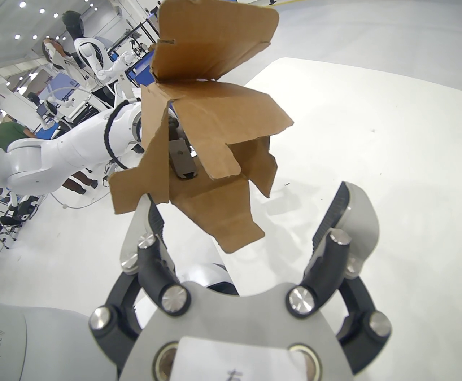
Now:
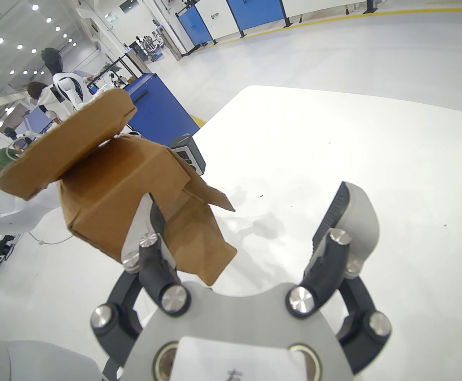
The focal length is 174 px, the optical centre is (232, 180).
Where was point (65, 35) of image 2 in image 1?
[86, 0]
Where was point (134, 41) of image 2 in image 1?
[155, 6]
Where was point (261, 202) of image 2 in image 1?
[289, 190]
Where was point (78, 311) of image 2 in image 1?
[96, 271]
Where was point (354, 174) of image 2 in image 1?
[401, 169]
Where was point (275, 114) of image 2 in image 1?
[311, 91]
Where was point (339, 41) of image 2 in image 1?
[382, 15]
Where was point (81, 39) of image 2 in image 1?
[103, 4]
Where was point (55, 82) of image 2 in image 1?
[76, 47]
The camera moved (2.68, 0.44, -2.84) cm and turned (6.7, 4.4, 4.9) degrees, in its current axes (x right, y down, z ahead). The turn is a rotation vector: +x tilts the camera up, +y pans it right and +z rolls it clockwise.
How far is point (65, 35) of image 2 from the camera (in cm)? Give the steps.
Same point in image 1: (86, 0)
Lens distortion: too large to triangulate
Estimated depth ≈ 440.0 cm
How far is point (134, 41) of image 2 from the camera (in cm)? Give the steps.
Same point in image 1: (155, 6)
Lens distortion: too large to triangulate
Estimated depth ≈ 524.9 cm
